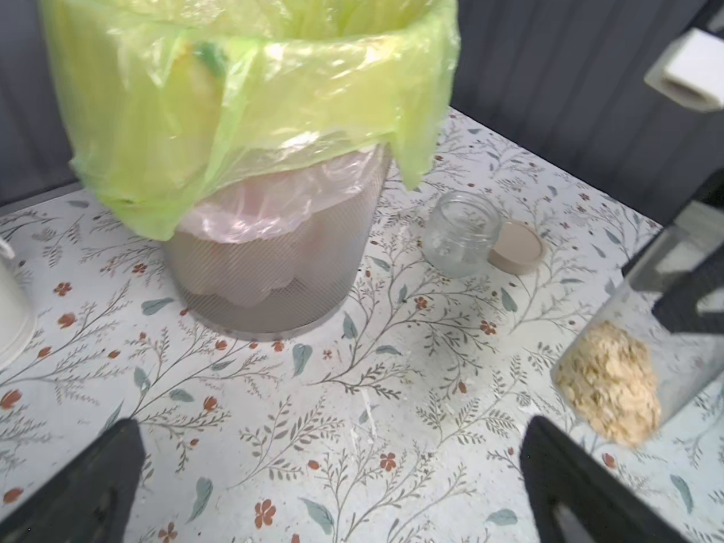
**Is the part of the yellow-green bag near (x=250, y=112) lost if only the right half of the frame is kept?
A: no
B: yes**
B

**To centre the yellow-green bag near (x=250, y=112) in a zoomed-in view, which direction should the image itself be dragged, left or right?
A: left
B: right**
B

